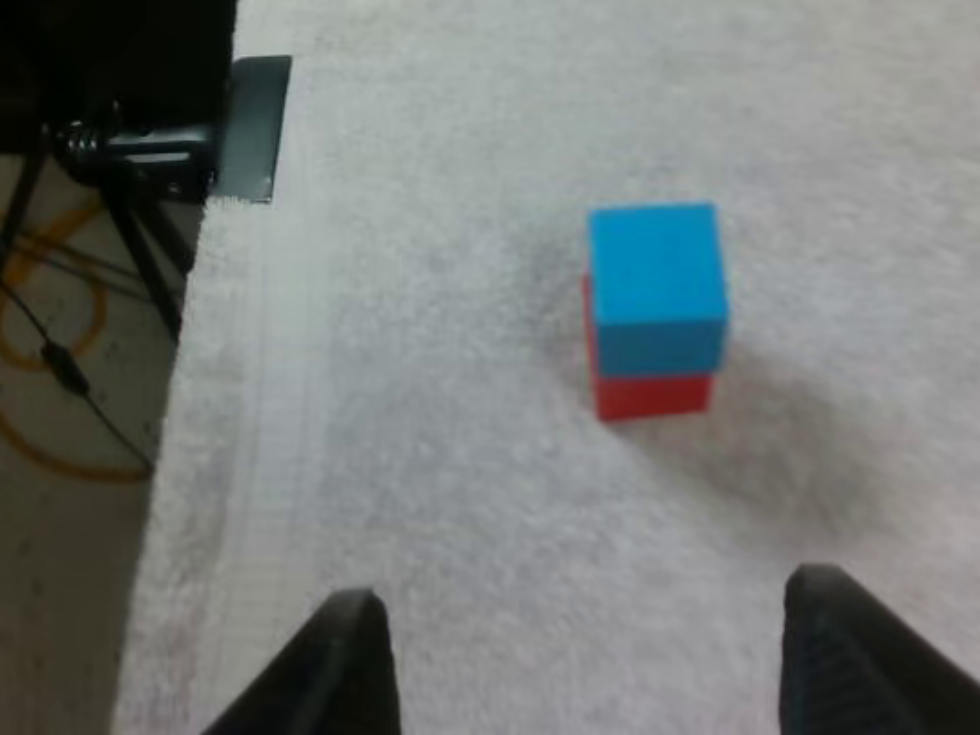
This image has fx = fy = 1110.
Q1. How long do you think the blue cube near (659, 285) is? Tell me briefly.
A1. Estimated 52 millimetres.

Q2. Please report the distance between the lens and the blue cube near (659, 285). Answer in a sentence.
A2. It's about 317 millimetres away.

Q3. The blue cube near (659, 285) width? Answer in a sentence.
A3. It measures about 37 millimetres.

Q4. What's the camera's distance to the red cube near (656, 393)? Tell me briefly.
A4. Roughly 361 millimetres.

